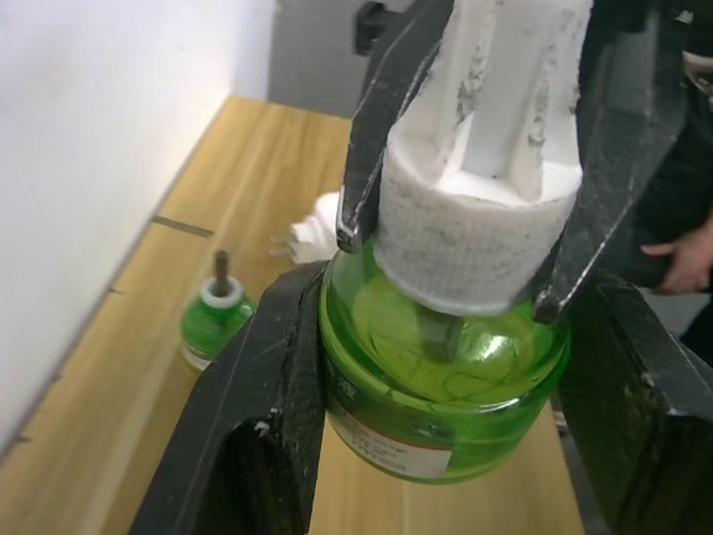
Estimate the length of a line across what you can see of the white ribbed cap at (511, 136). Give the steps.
Real size ≈ 2.1 cm
Edges: (404, 114), (577, 151)
Size in the image = √((577 - 404)² + (151 - 114)²) = 177 px
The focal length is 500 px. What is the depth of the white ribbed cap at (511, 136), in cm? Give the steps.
Distance = focal length × real size / size in the image = 500 × 2.1 / 177 = 5.9 cm
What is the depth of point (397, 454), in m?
0.074
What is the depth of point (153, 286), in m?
0.343
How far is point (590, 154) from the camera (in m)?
0.068
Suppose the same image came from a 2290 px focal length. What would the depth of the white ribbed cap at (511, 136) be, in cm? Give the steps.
Distance = focal length × real size / size in the image = 2290 × 2.1 / 177 = 27.2 cm
